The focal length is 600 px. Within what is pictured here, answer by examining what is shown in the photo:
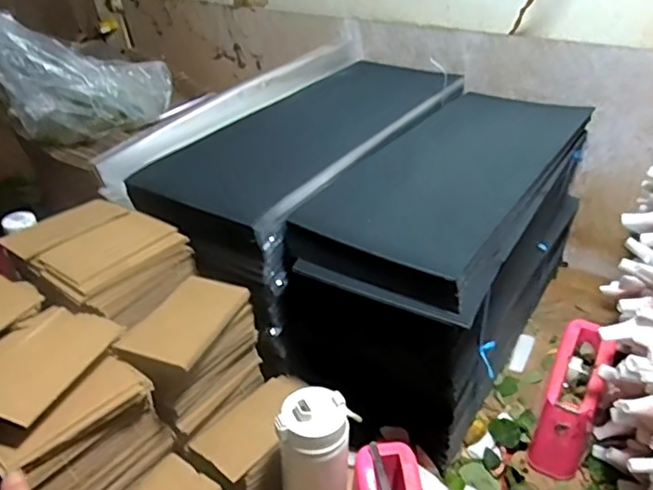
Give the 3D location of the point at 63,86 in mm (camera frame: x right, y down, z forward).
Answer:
(-383, -231, 880)

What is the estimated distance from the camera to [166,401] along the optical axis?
633 mm

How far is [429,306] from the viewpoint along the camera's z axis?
615 mm

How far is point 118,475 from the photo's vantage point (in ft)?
2.044

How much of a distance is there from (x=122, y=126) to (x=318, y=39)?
0.457 metres

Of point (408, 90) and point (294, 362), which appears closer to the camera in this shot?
point (294, 362)

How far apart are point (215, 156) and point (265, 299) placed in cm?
35.6

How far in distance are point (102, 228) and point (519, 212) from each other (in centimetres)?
48.9

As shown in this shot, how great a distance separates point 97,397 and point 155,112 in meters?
0.551

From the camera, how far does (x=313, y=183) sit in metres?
0.757

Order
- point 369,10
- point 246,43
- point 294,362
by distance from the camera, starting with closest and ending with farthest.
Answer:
point 294,362
point 369,10
point 246,43

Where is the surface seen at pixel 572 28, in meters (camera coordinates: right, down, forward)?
(0.396, -0.348, 0.970)

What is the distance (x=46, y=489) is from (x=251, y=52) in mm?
980

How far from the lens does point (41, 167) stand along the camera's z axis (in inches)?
44.15

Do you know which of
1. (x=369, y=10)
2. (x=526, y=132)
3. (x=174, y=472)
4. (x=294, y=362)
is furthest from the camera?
(x=369, y=10)

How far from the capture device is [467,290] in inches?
23.59

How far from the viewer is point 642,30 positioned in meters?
0.918

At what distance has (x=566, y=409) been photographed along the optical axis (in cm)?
72.2

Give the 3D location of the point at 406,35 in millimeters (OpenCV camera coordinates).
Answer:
(143, -375, 1084)

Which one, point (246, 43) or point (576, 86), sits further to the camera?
point (246, 43)

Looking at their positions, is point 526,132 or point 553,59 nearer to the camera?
point 526,132

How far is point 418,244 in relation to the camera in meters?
0.639

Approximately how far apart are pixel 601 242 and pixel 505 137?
0.335 m
